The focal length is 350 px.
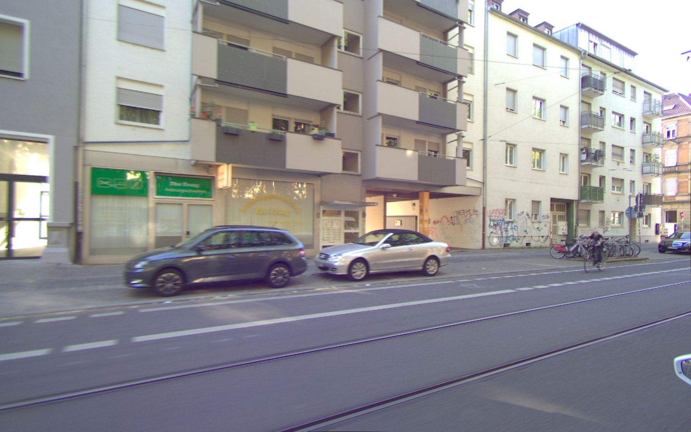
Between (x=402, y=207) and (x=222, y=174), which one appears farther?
(x=402, y=207)

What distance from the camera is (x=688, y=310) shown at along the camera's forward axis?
641 cm

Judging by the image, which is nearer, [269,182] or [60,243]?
[60,243]

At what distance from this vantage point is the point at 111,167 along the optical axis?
1210 cm

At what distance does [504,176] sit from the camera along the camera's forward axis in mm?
22596

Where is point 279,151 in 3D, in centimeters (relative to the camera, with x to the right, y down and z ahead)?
(-264, -248, 1357)

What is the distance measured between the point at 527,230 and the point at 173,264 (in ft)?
74.4

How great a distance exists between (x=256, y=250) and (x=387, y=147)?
9458 mm

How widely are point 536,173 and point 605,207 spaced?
10350mm

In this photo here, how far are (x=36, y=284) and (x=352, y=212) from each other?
12.2 metres

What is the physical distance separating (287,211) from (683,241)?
24472mm

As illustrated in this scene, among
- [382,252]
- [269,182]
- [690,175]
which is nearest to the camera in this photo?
[382,252]

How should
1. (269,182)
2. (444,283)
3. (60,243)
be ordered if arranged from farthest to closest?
1. (269,182)
2. (60,243)
3. (444,283)

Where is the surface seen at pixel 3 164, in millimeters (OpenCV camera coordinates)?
(-14192, -2148, 14582)

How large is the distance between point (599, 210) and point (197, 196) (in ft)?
102

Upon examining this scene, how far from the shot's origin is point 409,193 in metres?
22.7

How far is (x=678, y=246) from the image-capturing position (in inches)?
874

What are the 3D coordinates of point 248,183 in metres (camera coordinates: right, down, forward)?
(-4.12, -1.37, 14.58)

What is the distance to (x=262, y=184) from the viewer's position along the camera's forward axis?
14907mm

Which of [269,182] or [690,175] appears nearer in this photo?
[269,182]

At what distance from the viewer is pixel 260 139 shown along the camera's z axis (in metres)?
13.2

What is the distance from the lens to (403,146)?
61.2ft

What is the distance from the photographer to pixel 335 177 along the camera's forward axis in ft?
54.5
